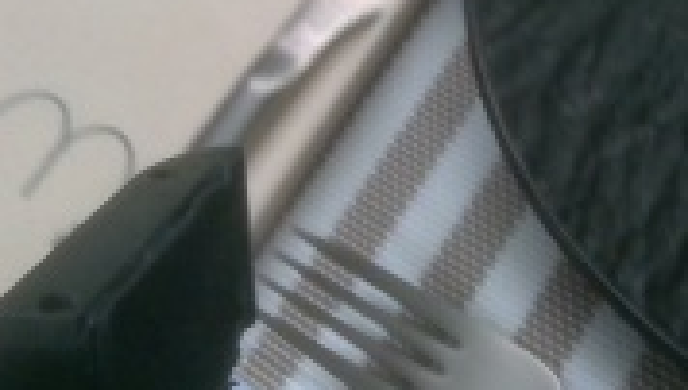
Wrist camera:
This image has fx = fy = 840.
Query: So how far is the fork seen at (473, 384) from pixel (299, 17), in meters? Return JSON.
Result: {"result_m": 0.091}
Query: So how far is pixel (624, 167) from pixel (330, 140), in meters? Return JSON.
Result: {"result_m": 0.068}
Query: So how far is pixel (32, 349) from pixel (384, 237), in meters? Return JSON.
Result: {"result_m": 0.115}
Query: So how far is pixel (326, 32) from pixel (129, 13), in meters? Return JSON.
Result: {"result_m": 0.057}
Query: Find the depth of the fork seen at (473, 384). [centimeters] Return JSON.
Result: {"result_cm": 16.3}
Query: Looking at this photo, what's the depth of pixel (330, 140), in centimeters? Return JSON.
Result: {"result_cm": 19.0}
